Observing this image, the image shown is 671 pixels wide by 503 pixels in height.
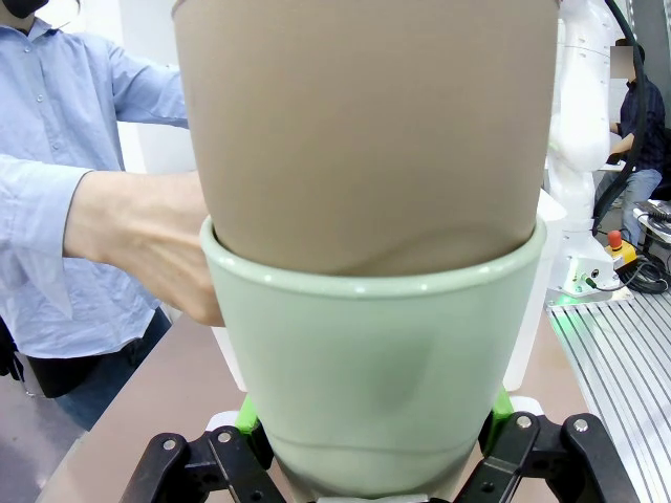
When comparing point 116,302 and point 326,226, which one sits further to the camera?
point 116,302

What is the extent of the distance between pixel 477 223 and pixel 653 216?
120.2cm

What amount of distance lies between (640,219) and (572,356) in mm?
589

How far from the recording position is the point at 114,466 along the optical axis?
1.107ft

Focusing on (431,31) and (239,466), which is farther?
(239,466)

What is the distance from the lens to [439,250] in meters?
0.063

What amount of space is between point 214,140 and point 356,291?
0.119 ft

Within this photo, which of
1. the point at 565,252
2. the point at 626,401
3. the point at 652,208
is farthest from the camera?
the point at 652,208

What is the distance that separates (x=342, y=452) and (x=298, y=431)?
0.012 m

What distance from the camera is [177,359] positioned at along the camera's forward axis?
52.3 cm

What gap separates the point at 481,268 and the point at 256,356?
49 mm

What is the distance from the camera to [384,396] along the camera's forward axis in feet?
0.240

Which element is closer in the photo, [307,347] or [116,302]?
[307,347]

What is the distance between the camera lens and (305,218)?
62 mm

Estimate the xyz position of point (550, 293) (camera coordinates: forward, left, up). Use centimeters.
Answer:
(78.4, -49.8, -8.4)

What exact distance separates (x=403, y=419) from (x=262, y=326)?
0.120 ft

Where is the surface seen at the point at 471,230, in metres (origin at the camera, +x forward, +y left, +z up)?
(0.062, -0.023, 0.005)

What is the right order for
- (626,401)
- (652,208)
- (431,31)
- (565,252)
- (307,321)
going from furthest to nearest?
1. (652,208)
2. (565,252)
3. (626,401)
4. (307,321)
5. (431,31)

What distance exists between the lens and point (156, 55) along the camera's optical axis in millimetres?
1753

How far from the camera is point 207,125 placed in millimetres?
62

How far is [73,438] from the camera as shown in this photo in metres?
1.480

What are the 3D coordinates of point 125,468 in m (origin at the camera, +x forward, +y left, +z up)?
(0.336, 0.239, -0.239)

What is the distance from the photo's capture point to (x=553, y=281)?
2.585 ft
